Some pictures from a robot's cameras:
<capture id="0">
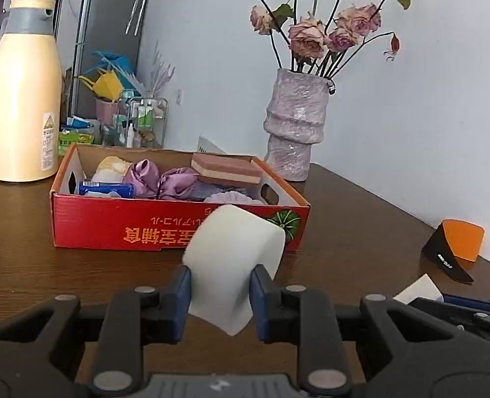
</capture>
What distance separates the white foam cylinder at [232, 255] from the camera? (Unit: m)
That's 0.140 m.
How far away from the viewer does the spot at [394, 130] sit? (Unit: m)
Roughly 0.785 m.
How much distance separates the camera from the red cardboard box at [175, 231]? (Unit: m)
I'd estimate 0.425 m.
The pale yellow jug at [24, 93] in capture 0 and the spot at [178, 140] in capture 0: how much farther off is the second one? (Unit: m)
1.532 m.
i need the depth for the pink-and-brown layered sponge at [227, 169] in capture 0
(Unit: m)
Roughly 0.564 m from the viewpoint.
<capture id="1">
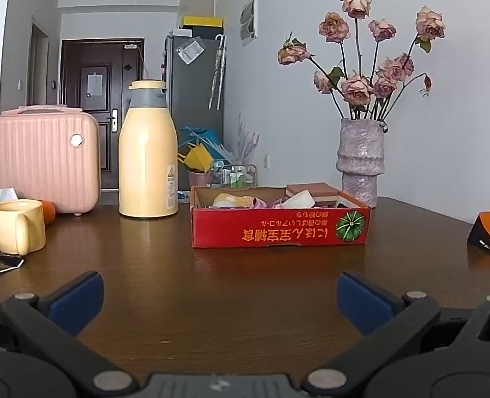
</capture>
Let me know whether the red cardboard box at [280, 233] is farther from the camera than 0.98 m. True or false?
false
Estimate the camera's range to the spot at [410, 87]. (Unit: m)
Roughly 0.997 m.
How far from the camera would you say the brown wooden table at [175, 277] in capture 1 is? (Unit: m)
Estimated at 0.495 m.
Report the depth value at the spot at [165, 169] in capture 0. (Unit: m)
0.610 m or so.
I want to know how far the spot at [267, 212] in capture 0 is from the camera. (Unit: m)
It's roughly 0.454 m from the lens.
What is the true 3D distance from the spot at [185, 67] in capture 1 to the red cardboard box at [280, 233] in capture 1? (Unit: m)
Around 2.920 m.
